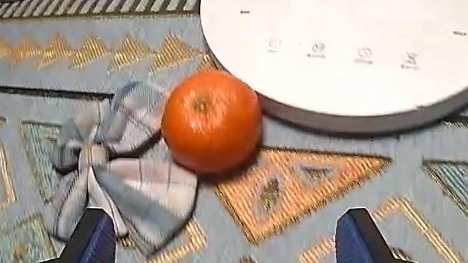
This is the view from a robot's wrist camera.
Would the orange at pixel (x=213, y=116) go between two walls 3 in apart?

yes

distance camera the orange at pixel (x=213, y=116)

17.4 cm

